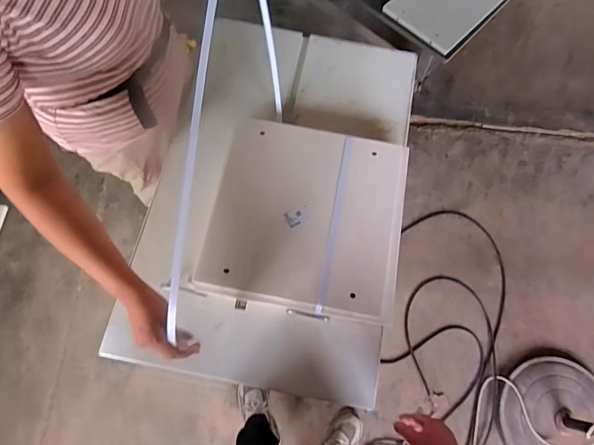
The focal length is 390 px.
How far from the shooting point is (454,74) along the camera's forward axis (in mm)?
2096

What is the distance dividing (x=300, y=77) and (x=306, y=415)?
1202 mm

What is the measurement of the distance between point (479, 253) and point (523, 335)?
36.0cm

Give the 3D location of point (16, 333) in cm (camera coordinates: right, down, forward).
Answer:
(-107.8, 42.6, 154.5)

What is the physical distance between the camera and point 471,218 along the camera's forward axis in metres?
1.706

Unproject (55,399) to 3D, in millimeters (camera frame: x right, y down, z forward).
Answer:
(-875, 643, 1452)

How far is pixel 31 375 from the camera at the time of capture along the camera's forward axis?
1.481m

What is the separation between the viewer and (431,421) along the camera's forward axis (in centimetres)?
69.3

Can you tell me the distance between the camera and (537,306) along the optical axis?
1.566m

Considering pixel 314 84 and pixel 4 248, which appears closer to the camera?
pixel 314 84

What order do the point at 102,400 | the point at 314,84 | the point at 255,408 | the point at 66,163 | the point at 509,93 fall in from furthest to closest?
the point at 509,93 → the point at 66,163 → the point at 102,400 → the point at 255,408 → the point at 314,84

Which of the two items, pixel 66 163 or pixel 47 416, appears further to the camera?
pixel 66 163

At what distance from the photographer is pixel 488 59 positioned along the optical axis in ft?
6.697

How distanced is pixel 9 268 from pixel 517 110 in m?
2.409

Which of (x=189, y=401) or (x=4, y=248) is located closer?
(x=189, y=401)

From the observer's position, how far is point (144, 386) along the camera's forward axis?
147.0cm

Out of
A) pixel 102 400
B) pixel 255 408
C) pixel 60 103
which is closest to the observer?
pixel 60 103

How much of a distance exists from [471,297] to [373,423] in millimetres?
630

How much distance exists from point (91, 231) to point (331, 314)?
0.456 m

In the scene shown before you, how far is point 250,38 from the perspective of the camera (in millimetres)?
1082

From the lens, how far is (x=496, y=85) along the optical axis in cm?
196.8

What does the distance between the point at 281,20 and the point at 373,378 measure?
6.992ft

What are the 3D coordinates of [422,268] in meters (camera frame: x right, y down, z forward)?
(0.530, 0.192, 1.627)
